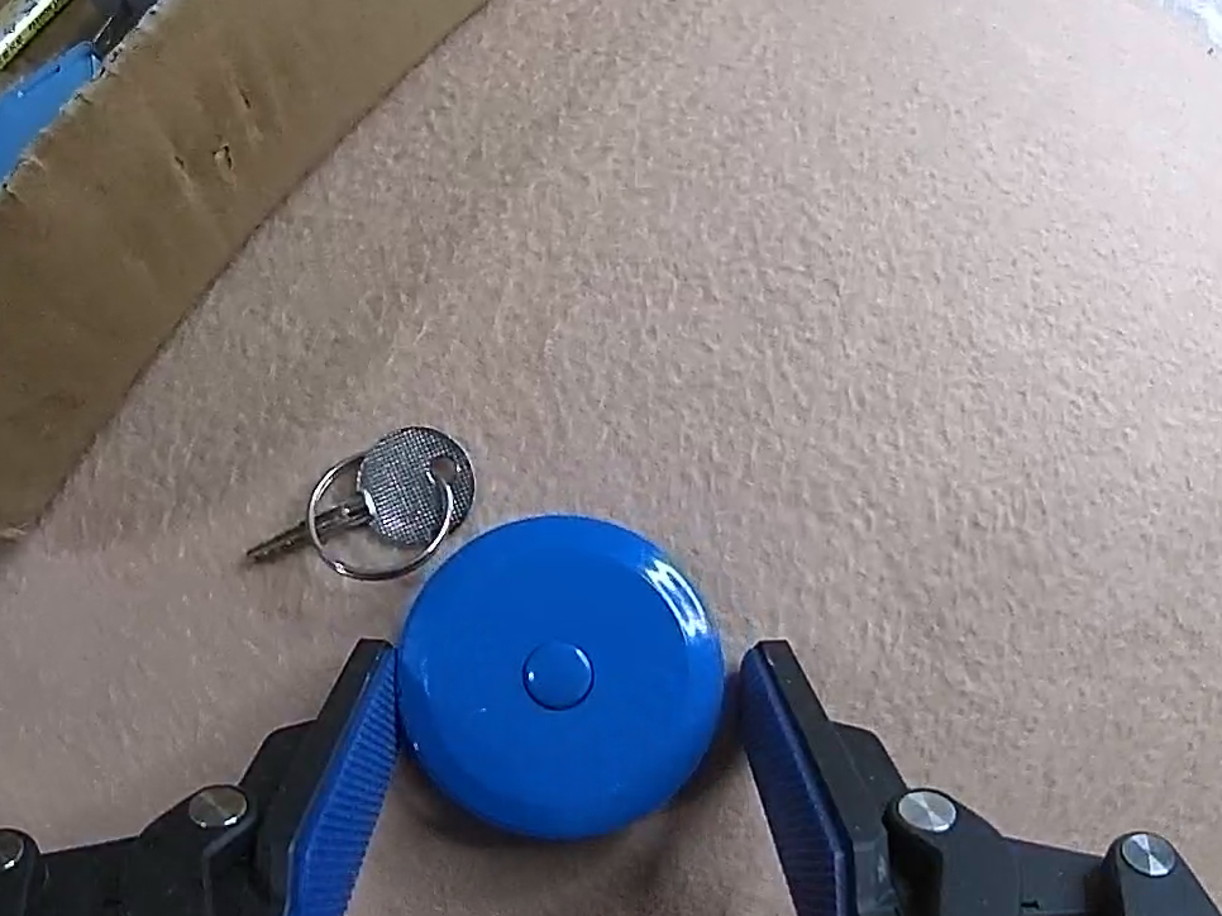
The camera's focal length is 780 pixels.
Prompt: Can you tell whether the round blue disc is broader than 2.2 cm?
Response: Yes.

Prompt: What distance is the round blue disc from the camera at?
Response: 10.9 cm.

